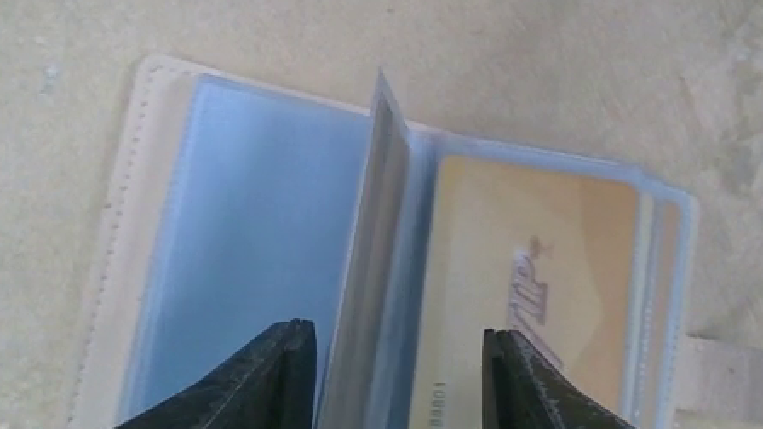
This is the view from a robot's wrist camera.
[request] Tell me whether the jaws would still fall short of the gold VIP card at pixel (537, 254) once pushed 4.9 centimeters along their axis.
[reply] No
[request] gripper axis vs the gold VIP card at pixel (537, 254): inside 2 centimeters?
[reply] No
